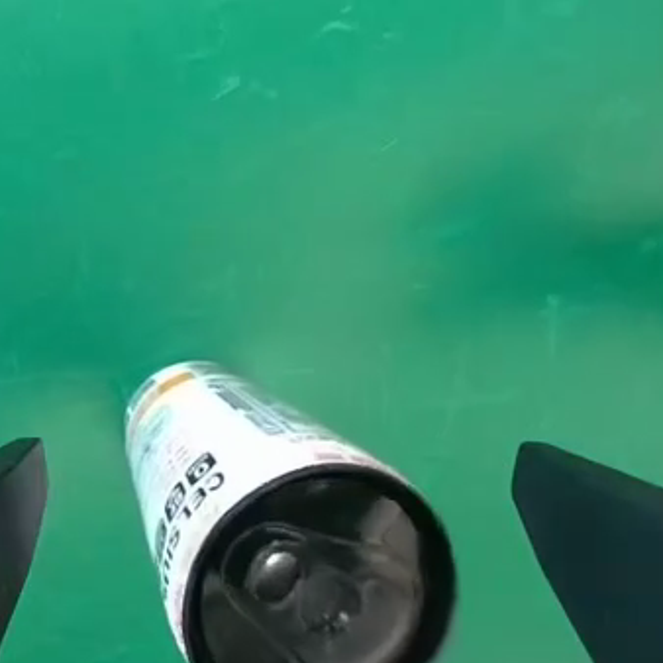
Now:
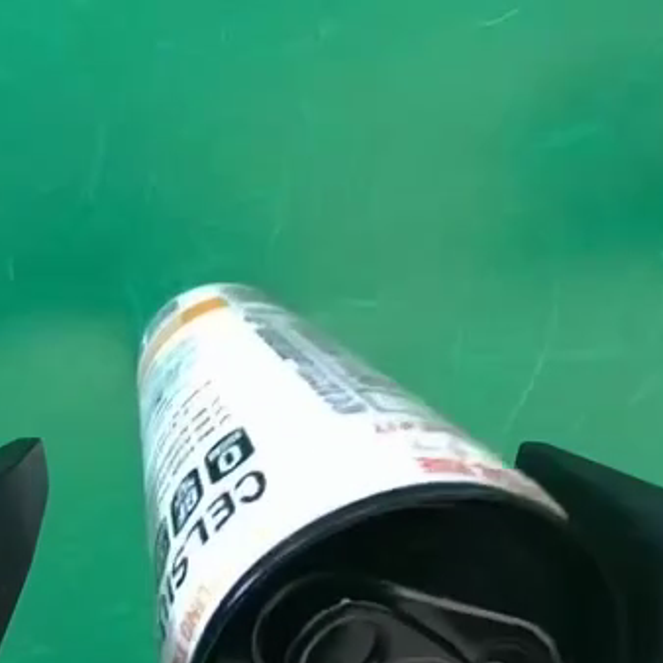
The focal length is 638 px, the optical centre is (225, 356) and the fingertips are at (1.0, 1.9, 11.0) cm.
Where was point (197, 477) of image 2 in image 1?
[181, 486]
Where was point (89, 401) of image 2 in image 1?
[85, 466]
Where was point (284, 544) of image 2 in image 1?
[237, 504]
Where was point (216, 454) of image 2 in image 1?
[192, 470]
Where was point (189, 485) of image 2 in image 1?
[176, 492]
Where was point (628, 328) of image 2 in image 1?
[519, 376]
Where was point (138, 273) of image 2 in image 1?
[119, 359]
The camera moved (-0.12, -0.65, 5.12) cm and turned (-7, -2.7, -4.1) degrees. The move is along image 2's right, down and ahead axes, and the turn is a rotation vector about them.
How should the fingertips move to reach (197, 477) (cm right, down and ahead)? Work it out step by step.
In image 1: (181, 486)
Lens distortion: small
Corrected for the turn = (181, 486) rotated by (7, 2.7, 4.1) degrees = (205, 404)
Disparity in y = 404 - 477 = -73 px
Pixels from centre = 404 - 356 = 48 px
Depth = (focal length × move down - pixels from centre × move ahead) / disparity = (638 × (-0.65) - 48 × 5.12) / (-73) = (-414.7 - 245.76) / (-73) = -660.46 / (-73) = 9.0 cm
Right of the camera = (x - centre x) × depth / focal length = (197 - 225) × 9.0 / 638 = -0.4 cm
Down from the camera = (y - centre y) × depth / focal length = (477 - 356) × 9.0 / 638 = 1.7 cm
From the fingertips = (right, down, depth) - fingertips = (-0.4, 1.7, 9.0) - (1.0, 1.9, 11.0) = (-1.4, -0.2, -2.0) cm
If I closed now, would that point be between the fingertips? yes
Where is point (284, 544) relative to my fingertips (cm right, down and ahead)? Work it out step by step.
In image 1: (237, 504)
Lens distortion: small
Corrected for the turn = (237, 504) rotated by (7, 2.7, 4.1) degrees = (259, 425)
Disparity in y = 425 - 544 = -119 px
Pixels from centre = 425 - 356 = 69 px
Depth = (focal length × move down - pixels from centre × move ahead) / disparity = (638 × (-0.65) - 69 × 5.12) / (-119) = (-414.7 - 353.28) / (-119) = -767.98 / (-119) = 6.5 cm
Right of the camera = (x - centre x) × depth / focal length = (284 - 225) × 6.5 / 638 = 0.6 cm
Down from the camera = (y - centre y) × depth / focal length = (544 - 356) × 6.5 / 638 = 1.9 cm
From the fingertips = (right, down, depth) - fingertips = (0.6, 1.9, 6.5) - (1.0, 1.9, 11.0) = (-0.4, 0.0, -4.5) cm
If I closed now, would that point be between the fingertips? maybe
